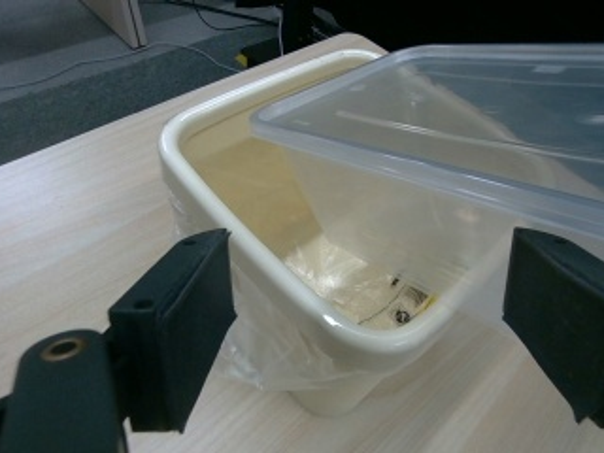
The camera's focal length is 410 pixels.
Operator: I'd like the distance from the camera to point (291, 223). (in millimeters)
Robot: 339 millimeters
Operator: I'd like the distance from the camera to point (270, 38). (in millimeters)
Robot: 1828 millimeters
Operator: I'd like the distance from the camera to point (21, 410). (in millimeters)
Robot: 54 millimeters
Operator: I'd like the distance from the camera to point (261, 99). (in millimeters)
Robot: 237 millimeters
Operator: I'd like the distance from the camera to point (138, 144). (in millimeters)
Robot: 399 millimeters
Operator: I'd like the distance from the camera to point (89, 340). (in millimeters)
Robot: 68 millimeters
